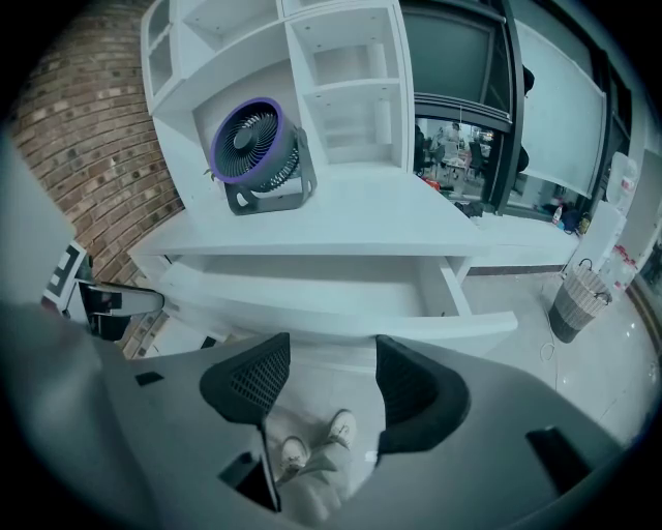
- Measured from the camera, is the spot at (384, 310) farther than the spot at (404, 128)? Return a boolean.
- false
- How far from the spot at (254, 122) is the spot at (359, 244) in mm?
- Around 266 mm.
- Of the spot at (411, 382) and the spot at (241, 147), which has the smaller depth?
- The spot at (411, 382) is closer.
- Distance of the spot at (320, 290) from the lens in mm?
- 277 mm, roughly.
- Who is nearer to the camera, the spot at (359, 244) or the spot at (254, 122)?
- The spot at (359, 244).
